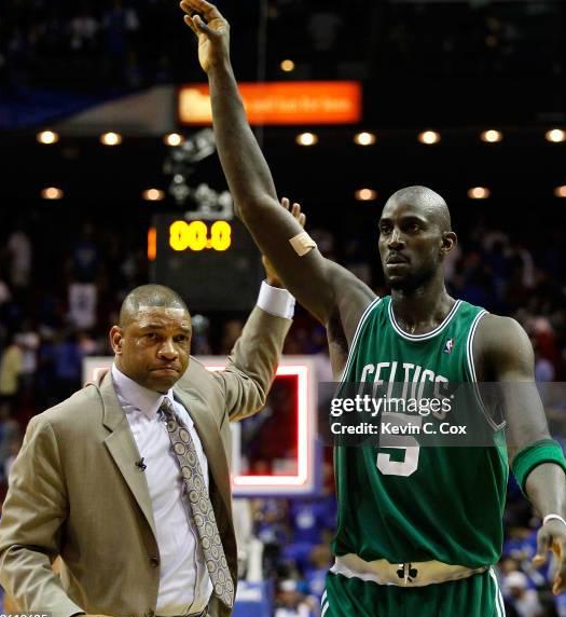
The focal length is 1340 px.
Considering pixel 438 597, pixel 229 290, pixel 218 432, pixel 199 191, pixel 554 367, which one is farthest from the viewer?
pixel 554 367

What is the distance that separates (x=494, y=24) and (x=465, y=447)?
49.3ft

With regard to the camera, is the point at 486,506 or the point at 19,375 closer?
the point at 486,506

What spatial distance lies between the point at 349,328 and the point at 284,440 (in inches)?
183

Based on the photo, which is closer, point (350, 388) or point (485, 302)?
point (350, 388)

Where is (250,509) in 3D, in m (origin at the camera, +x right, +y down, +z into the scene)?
(-0.28, 1.75, 11.66)

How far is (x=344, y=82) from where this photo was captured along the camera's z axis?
1750 cm

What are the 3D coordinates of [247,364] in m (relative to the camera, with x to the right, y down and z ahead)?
(-0.14, 0.22, 5.22)

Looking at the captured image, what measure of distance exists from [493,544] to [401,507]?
0.30 metres

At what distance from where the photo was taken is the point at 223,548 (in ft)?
14.9

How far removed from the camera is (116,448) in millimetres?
4323

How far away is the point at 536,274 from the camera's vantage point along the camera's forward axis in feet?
63.7

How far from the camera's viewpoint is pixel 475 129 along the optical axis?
18.1m

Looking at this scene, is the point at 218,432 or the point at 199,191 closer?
the point at 218,432

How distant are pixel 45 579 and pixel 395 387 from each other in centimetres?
120

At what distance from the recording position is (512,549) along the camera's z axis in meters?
12.4

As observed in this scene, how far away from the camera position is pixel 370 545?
385cm

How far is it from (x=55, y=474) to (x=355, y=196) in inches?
708

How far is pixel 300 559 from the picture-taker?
12836mm

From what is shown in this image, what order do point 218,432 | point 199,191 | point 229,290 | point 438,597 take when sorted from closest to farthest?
1. point 438,597
2. point 218,432
3. point 229,290
4. point 199,191

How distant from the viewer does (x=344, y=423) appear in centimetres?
401

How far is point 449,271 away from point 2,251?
6.92m

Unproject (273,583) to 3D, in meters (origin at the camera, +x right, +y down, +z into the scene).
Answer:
(-0.09, 2.44, 11.91)
